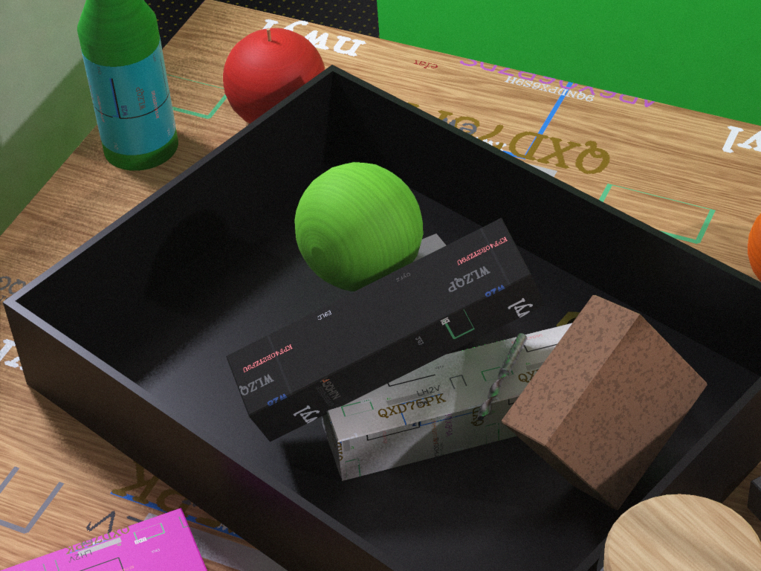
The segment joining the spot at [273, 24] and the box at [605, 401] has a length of 54 cm.
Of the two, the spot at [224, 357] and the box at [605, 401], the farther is the spot at [224, 357].
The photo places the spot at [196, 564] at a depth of 100 cm.
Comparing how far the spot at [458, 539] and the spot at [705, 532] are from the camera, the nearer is the spot at [705, 532].
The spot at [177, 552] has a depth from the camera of 101 cm.
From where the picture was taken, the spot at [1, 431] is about 112 cm away.
